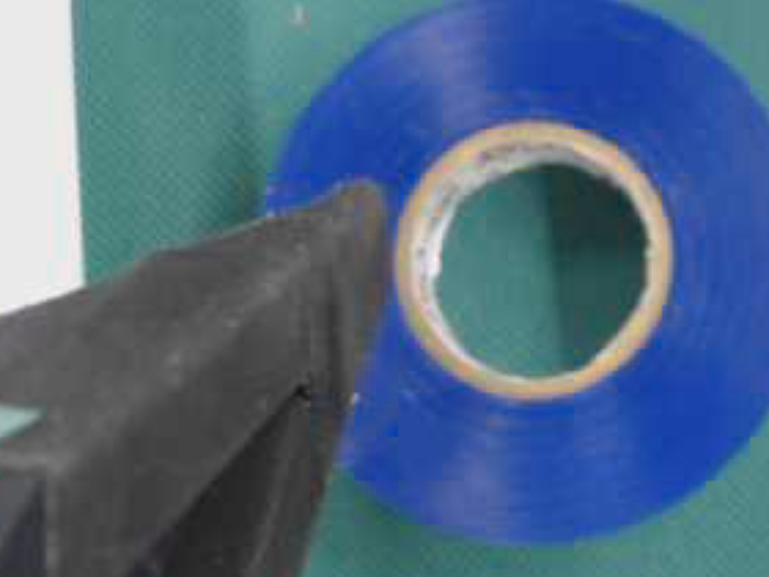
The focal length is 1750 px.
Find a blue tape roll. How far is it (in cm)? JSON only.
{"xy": [501, 468], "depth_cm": 23.0}
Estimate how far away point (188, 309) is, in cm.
12.2
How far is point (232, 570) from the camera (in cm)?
13.3
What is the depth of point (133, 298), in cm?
12.5
